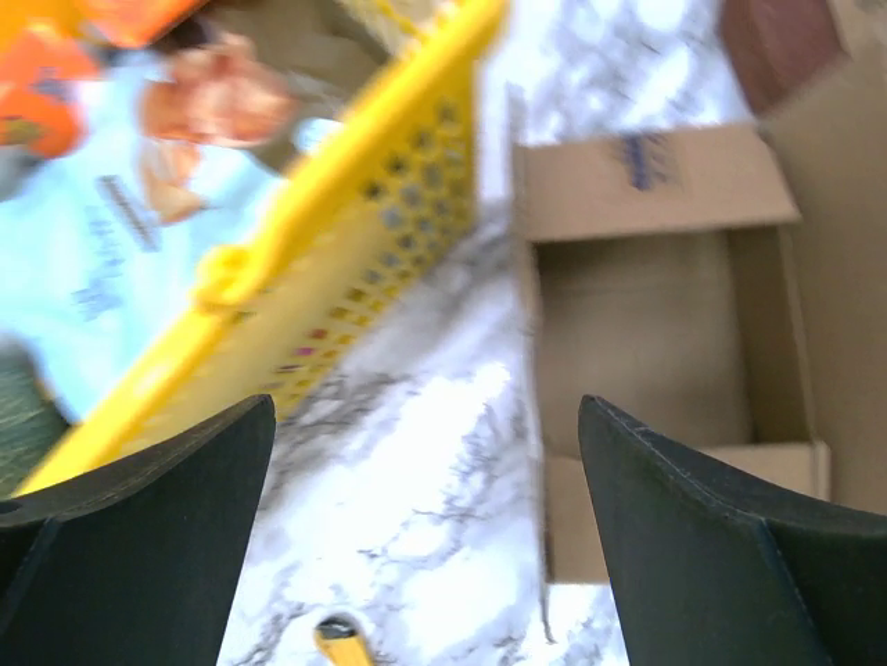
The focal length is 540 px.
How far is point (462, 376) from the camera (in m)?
0.41
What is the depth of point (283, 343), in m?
0.29
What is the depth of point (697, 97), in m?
0.40
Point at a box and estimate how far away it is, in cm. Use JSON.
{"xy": [657, 274], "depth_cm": 38.9}
